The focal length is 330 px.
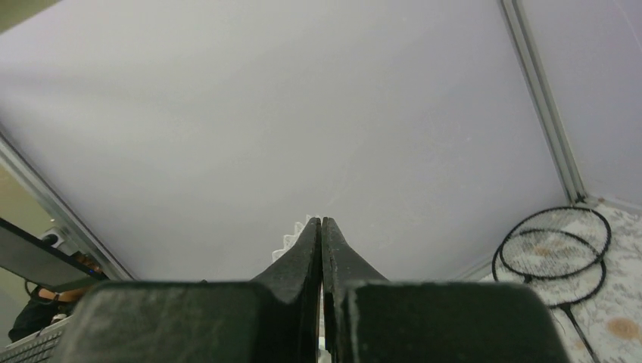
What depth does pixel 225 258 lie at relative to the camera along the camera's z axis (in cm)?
75.2

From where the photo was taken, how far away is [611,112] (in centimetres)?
63.2

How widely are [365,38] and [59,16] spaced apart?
1.896 ft

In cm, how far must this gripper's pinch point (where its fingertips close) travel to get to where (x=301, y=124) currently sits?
57.3

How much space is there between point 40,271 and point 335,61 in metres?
0.74

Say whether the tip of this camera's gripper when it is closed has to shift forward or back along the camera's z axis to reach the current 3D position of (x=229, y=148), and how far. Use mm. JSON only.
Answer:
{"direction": "forward", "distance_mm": 543}

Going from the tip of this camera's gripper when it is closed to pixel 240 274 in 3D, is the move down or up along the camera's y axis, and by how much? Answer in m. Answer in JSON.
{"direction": "down", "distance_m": 0.193}

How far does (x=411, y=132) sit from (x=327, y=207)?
0.26 metres

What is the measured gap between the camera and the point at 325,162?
0.73 metres

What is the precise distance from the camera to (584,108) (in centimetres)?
68.2

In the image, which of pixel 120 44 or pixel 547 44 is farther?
pixel 547 44

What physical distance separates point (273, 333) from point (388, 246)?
2.608 ft

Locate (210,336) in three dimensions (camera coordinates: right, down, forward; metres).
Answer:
(-0.011, 0.014, 0.030)

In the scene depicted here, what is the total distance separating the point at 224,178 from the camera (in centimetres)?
70.6

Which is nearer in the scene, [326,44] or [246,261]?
[326,44]

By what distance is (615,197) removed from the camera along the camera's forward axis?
0.74 metres

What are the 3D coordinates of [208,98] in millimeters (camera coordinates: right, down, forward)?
(-234, -176, 662)

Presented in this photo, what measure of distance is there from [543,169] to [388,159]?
409 mm

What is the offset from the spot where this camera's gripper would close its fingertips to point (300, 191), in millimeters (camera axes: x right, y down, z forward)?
(-51, -4, 590)

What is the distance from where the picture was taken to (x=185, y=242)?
73.0 centimetres

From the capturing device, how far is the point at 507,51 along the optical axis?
28.51 inches

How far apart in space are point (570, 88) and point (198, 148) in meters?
0.79

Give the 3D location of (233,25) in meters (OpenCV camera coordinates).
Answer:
(-0.177, -0.313, 0.636)

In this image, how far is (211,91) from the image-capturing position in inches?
25.98
